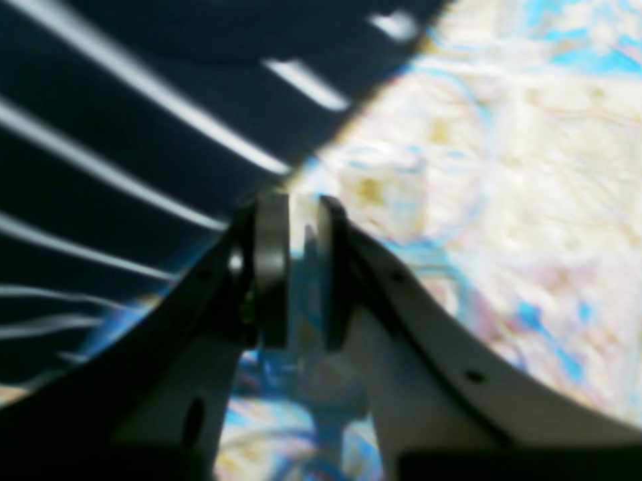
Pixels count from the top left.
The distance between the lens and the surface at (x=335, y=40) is 5.9 inches.
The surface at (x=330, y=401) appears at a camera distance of 6.6 inches.
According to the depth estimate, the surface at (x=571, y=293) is 7.3 inches from the camera.
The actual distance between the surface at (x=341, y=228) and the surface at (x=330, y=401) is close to 4.1 inches.
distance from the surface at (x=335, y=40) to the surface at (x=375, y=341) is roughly 4.9 inches
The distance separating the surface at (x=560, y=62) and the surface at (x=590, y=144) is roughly 1.6 inches.
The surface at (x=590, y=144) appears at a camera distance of 7.0 inches.
